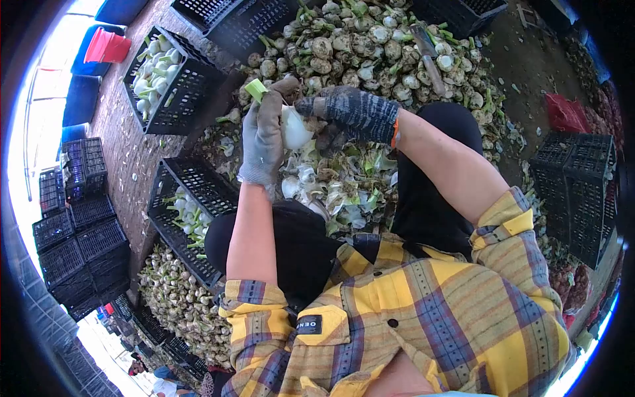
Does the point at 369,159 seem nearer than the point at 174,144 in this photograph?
Yes

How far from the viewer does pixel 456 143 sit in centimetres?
20.4

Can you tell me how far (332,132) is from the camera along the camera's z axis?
28.4cm

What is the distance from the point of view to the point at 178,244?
2.227 feet

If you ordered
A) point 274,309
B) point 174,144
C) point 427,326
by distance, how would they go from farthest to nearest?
point 174,144
point 274,309
point 427,326

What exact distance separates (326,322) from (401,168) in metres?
0.276

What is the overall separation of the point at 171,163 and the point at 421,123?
0.799 meters

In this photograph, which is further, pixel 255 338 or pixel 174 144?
pixel 174 144

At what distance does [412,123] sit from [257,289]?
29.2 centimetres

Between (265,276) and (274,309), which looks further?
(265,276)

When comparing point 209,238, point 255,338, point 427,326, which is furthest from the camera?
point 209,238

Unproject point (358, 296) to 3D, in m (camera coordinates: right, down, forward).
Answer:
(0.053, 0.137, 0.253)

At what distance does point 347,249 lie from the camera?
0.407 meters

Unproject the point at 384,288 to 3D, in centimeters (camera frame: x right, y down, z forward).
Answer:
(8.6, 12.1, 23.9)

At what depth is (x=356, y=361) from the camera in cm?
16.2

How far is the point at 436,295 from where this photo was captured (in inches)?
7.24

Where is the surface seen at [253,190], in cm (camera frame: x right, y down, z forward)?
(-8.7, -0.8, 26.1)

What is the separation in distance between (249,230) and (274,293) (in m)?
0.097

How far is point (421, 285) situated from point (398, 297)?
0.033 m

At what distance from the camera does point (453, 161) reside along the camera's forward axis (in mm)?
198

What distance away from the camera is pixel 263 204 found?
0.272 meters

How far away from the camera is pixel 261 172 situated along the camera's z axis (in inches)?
9.81

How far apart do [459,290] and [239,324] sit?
0.268m
